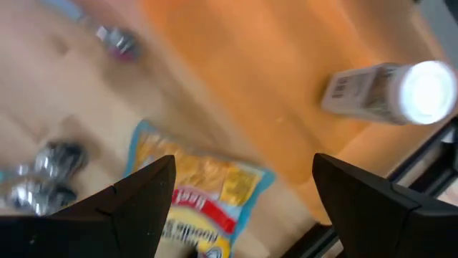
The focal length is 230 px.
### In a mirror-image copy of the picture, is the blue-and-yellow noodle packet @ (193,180) farther right than the spice jar @ (390,89)?
Yes

### If every pixel's y were replaced by height minus y, which side would the spice jar @ (390,89) land on, left or right?
Right

### Which way should the gripper move sideways to back away from the blue-and-yellow noodle packet @ (193,180), right or left, from the camera's view?
Right

